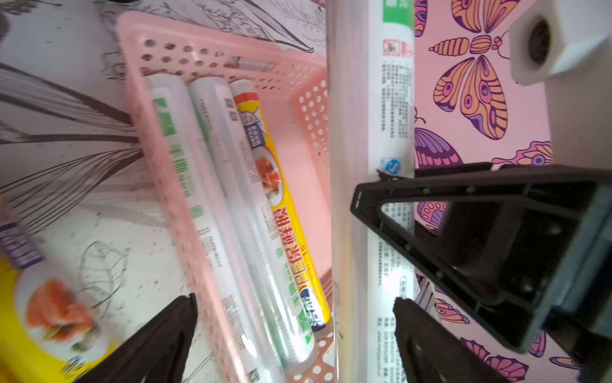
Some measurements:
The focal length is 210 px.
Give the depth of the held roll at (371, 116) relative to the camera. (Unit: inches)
5 in
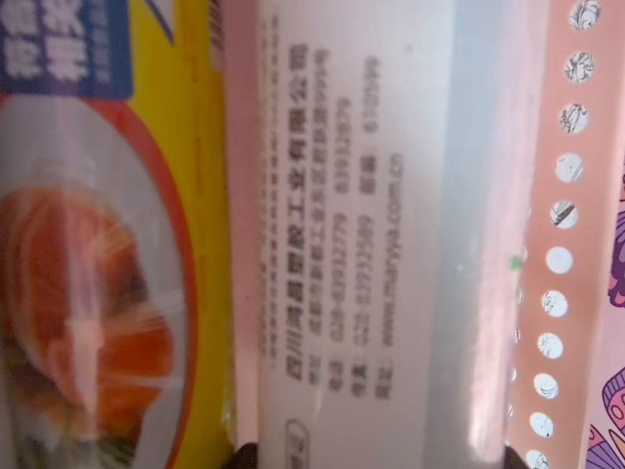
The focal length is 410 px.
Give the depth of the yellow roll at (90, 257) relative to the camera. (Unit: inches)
3 in
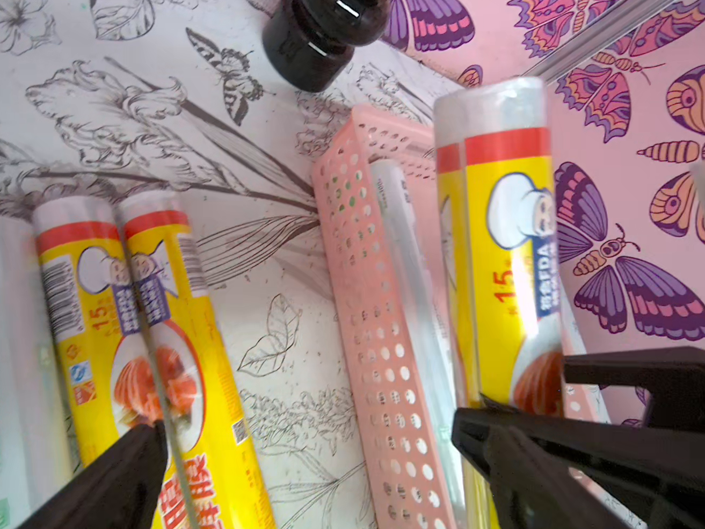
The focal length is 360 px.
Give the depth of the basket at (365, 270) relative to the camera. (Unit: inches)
12 in
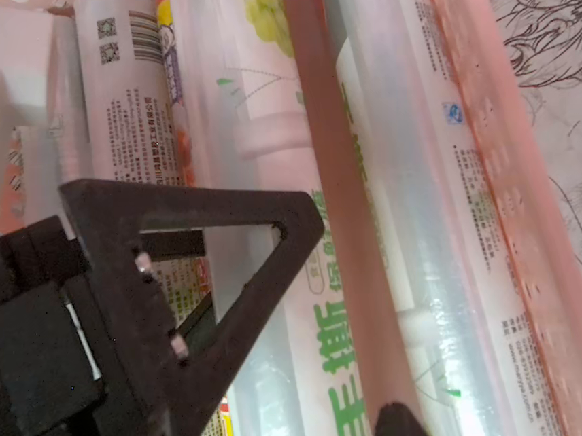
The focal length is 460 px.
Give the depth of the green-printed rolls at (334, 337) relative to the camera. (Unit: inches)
6 in
